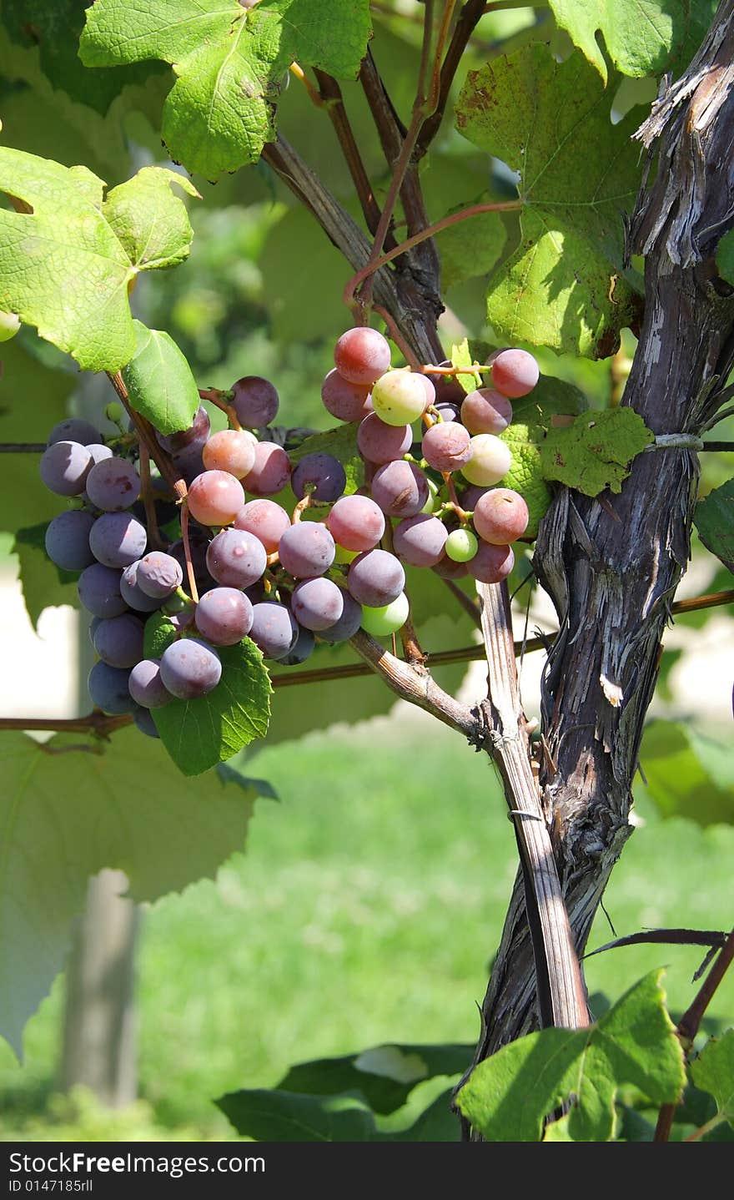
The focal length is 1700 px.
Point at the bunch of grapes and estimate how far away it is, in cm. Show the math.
Position in the image: (271, 540)
Edges: (81, 597), (534, 385)
Size in the image = sqrt((534 - 81)^2 + (597 - 385)^2) = 500 px
Actual size: about 15.9 cm
Distance = focal length * actual size / size in the image = 1700 * 15.9 / 500 = 54.1 cm
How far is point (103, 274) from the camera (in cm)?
50.8
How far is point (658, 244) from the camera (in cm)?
55.3
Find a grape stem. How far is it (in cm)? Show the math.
Position in the image: (419, 239)
Edges: (353, 309), (520, 200)
Size in the image = sqrt((520 - 353)^2 + (309 - 200)^2) = 199 px
Actual size: about 6.5 cm
Distance = focal length * actual size / size in the image = 1700 * 6.5 / 199 = 55.5 cm
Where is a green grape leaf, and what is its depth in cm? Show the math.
Position in the image: (556, 198)
Edges: (535, 42), (580, 354)
Size in the image = sqrt((580 - 535)^2 + (354 - 42)^2) = 315 px
Actual size: about 10.7 cm
Distance = focal length * actual size / size in the image = 1700 * 10.7 / 315 = 57.7 cm
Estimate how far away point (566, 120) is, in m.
0.578
